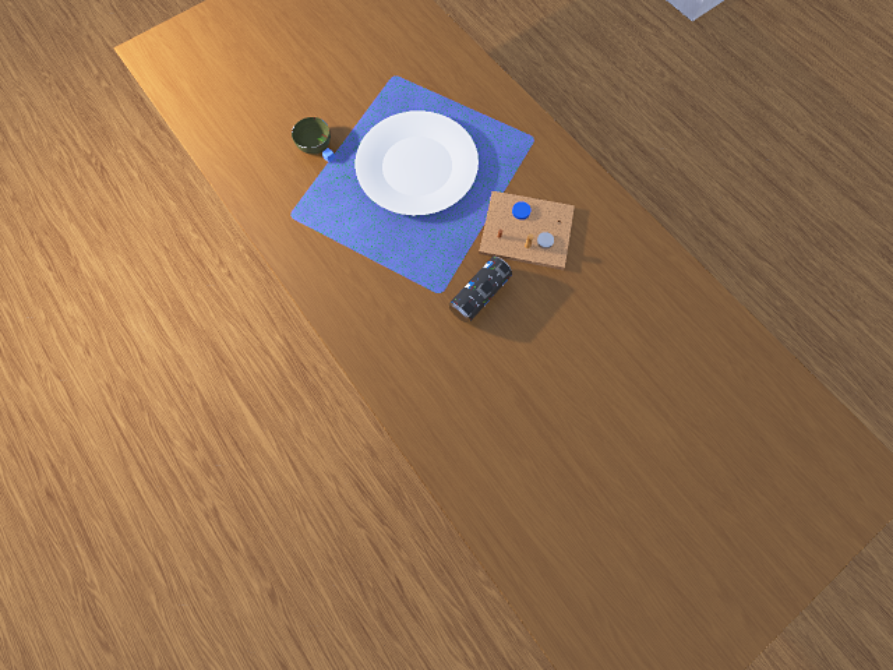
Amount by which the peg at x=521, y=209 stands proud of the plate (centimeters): 0.9
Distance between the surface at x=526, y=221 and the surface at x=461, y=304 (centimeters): 24.3
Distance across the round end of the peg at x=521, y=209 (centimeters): 3.7
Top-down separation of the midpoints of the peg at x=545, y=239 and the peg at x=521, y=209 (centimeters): 8.2
